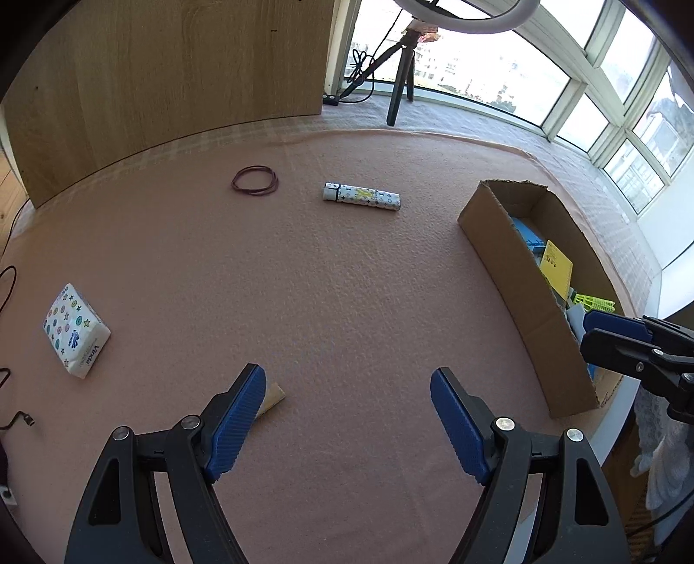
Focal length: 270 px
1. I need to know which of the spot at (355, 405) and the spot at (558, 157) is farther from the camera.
the spot at (558, 157)
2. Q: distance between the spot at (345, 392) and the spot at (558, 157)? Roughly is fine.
approx. 1017 mm
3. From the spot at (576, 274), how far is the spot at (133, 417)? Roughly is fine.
approx. 513 mm
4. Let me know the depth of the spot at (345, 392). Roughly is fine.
approx. 181 mm
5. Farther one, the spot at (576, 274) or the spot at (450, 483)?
the spot at (576, 274)
